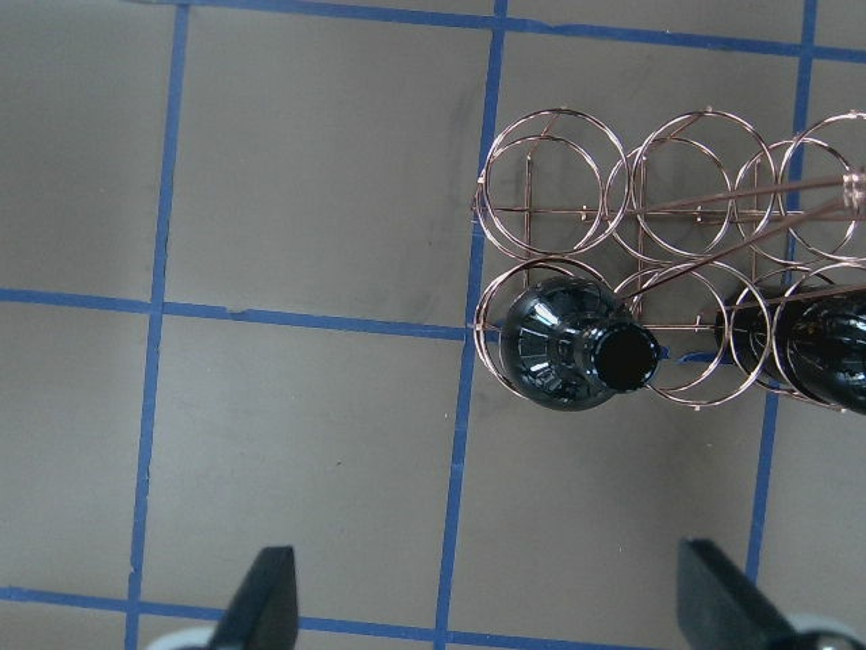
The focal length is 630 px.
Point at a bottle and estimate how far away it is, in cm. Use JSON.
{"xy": [575, 348], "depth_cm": 26.5}
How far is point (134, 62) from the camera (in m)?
0.479
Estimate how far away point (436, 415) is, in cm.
48.7
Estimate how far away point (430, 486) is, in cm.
48.9
